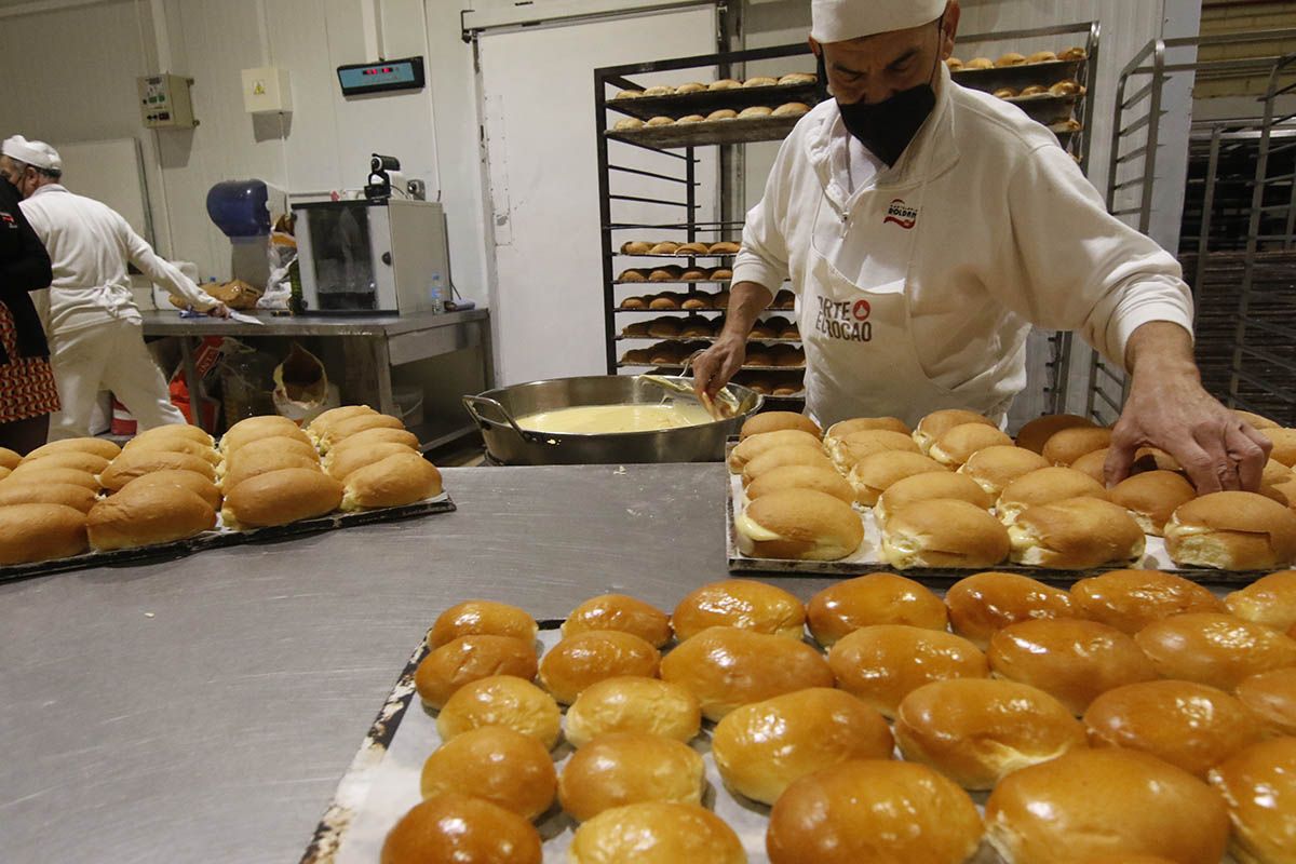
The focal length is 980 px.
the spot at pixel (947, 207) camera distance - 53in
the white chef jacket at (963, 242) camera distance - 53in
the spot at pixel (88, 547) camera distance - 43in
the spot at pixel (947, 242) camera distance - 53in
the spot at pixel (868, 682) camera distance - 31in
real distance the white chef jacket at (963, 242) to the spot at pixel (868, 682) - 30in
